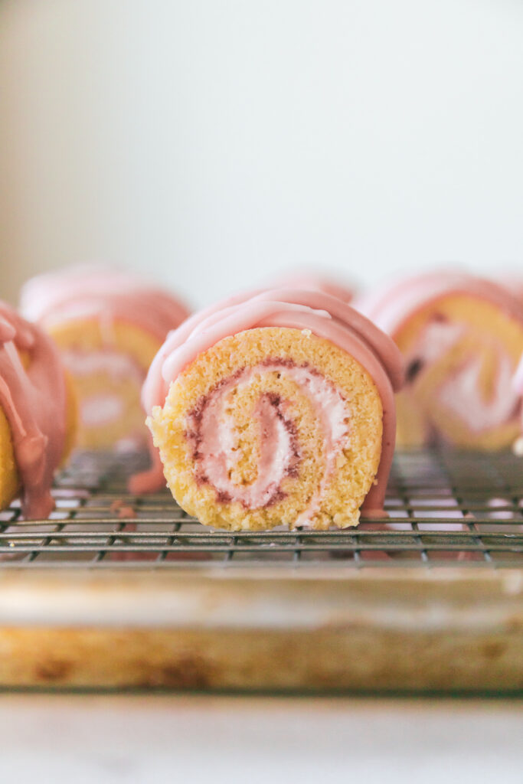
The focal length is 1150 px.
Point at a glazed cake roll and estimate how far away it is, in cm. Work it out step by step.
Location: (274, 412)
Edge pixels: (148, 419), (392, 404)
Apparent size = √((392 − 148)² + (419 − 404)²) = 244 px
True size ≈ 6.0 cm
Depth = focal length × true size / apparent size = 1150 × 6.0 / 244 = 28.3 cm
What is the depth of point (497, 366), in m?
0.36
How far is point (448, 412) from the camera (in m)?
0.36
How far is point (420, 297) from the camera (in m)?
0.35
